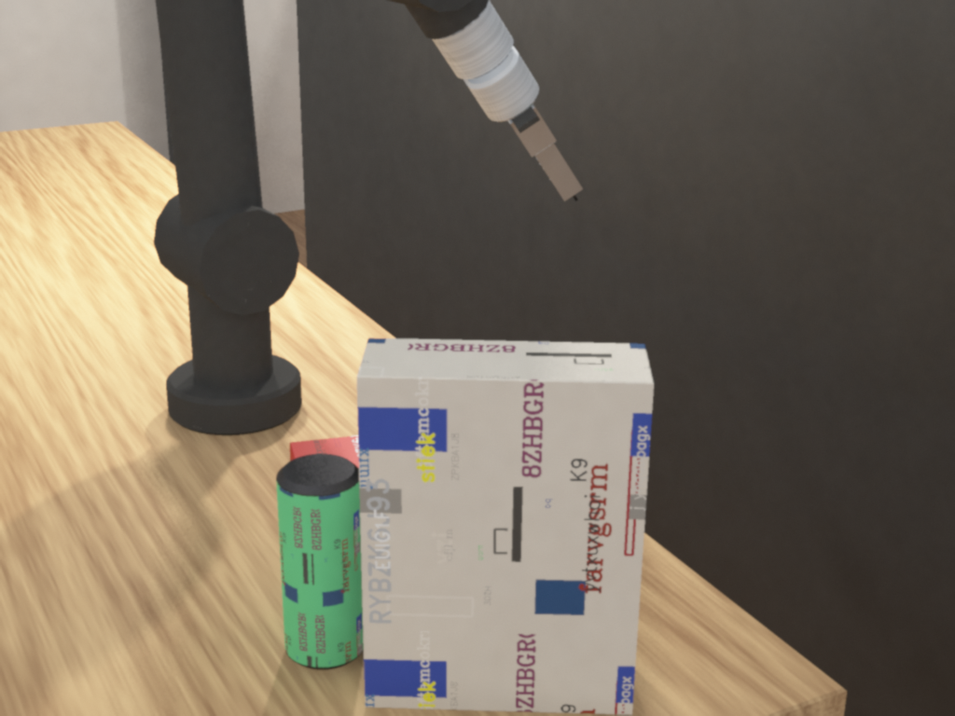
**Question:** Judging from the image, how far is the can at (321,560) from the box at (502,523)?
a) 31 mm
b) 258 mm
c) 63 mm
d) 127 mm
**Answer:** d)

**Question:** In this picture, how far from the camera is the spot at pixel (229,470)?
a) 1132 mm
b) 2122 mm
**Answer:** a)

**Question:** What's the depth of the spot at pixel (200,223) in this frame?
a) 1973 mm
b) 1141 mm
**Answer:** b)

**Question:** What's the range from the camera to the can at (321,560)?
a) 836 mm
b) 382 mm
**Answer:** a)

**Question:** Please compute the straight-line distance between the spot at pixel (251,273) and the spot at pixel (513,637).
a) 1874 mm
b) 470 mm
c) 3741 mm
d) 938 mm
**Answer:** b)

